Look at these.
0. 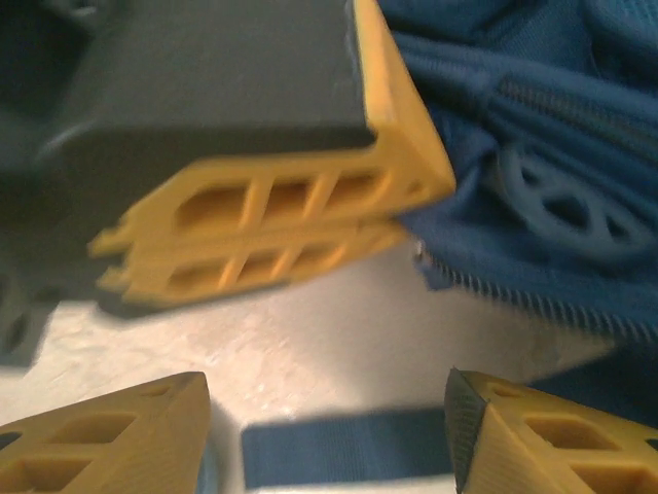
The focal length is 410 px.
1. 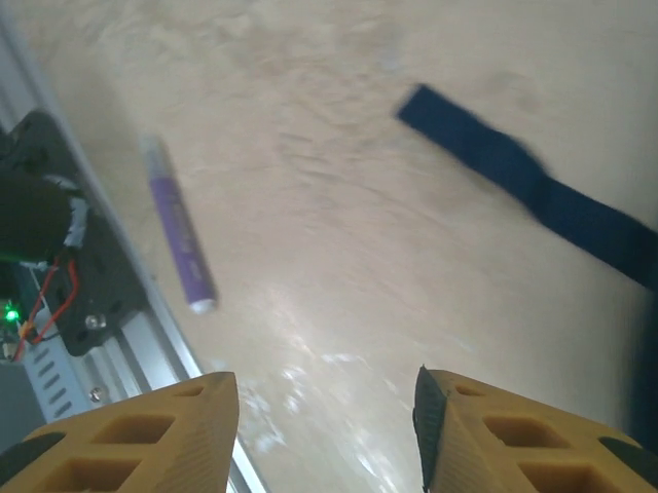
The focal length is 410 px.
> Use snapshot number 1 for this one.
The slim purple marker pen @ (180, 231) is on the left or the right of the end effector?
The slim purple marker pen @ (180, 231) is positioned to the gripper's left.
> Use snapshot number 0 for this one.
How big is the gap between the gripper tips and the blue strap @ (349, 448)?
Measured at the fingertips, my distance to the blue strap @ (349, 448) is 85 mm.
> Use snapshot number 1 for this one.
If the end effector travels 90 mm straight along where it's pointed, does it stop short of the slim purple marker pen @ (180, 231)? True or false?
True
